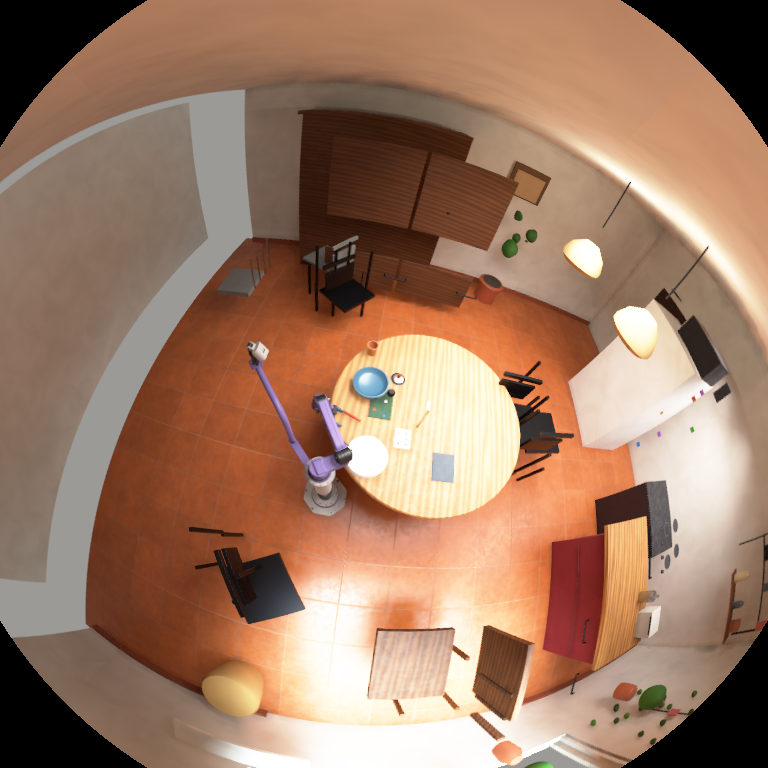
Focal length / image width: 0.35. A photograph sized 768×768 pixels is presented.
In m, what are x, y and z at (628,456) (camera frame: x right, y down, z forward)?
(3.882, 1.151, 2.971)

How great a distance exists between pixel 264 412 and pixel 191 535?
55.54 inches

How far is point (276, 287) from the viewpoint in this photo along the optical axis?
3394 mm

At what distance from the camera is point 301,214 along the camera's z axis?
3027 mm

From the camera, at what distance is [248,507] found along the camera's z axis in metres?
1.990

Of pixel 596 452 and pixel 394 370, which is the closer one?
pixel 394 370

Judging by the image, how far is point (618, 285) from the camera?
3538 mm

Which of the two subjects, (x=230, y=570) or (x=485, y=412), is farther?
(x=485, y=412)

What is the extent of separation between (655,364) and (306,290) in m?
4.427

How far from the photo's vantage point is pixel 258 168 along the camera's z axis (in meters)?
2.814

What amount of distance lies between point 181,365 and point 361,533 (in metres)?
2.656

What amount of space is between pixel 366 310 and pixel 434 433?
6.916 feet

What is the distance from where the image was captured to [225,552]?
45.10 inches

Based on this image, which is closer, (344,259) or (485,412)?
(485,412)

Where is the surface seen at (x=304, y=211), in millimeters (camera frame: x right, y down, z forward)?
(-1050, -2279, 2989)

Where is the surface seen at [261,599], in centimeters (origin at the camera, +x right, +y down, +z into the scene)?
(-81.1, 142.7, 127.2)

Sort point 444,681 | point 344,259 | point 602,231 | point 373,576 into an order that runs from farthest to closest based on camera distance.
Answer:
point 602,231 > point 344,259 > point 373,576 > point 444,681

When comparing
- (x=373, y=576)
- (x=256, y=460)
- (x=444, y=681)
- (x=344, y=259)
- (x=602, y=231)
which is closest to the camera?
(x=444, y=681)

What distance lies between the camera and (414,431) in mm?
1838

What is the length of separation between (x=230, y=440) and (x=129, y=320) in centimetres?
258.6

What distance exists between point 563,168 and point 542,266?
175.3 cm

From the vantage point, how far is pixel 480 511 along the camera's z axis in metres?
2.320

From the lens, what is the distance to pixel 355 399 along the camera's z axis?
1.887 m
